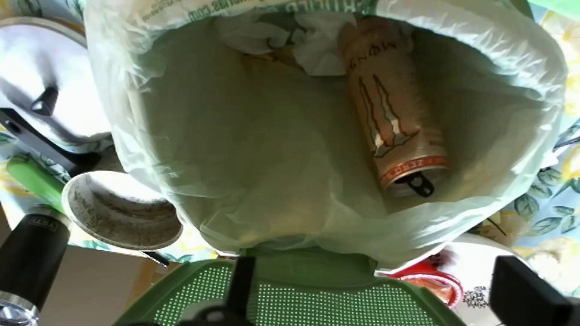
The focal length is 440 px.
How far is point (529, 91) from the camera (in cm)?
27.3
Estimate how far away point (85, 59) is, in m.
0.47
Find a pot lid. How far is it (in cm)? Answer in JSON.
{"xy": [45, 72], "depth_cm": 48.2}
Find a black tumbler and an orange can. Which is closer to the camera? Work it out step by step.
Black tumbler: at (18, 269), depth ≈ 61.5 cm
Orange can: at (394, 101), depth ≈ 35.8 cm
Depths: 35.8 < 61.5
Answer: orange can
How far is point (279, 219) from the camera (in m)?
0.34
